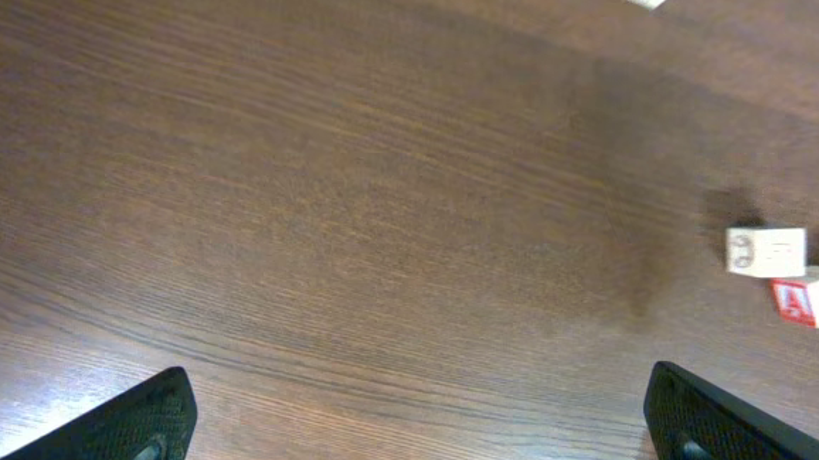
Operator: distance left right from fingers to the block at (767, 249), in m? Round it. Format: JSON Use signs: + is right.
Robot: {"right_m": 0.22}
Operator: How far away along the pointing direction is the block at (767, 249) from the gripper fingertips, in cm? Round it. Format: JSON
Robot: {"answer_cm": 18}
